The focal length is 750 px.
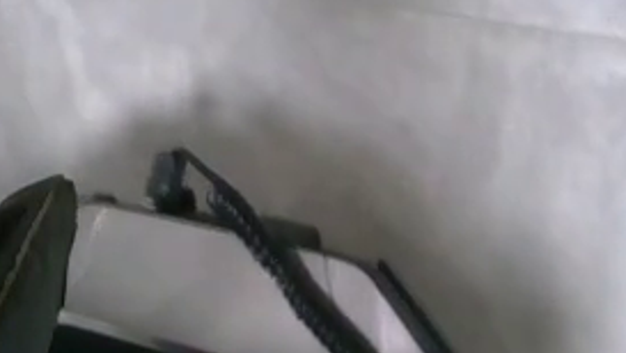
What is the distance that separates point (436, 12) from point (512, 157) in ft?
0.52

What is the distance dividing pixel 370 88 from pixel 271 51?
4.40 inches

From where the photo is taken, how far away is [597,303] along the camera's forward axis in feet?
2.26

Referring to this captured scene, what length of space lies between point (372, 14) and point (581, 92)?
0.21m

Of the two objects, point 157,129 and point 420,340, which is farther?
point 157,129

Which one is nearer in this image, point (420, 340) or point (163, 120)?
point (420, 340)

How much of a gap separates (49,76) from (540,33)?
0.54 m

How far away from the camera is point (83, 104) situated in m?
0.85

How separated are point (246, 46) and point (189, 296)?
338 millimetres

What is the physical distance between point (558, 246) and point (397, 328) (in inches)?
10.37

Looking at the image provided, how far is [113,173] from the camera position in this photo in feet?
2.75

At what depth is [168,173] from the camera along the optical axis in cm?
59.4

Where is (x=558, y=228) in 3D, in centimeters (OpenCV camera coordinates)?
(22.9, 4.9, 70.0)

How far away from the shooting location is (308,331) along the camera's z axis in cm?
51.1

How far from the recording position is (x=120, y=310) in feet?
1.81

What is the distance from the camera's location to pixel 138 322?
548 mm

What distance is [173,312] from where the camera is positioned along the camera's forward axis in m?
0.54

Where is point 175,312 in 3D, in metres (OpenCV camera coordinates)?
(-0.100, 0.100, 0.540)

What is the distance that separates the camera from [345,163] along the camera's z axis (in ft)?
2.50

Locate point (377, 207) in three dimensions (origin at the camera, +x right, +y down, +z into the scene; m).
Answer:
(0.064, 0.032, 0.750)
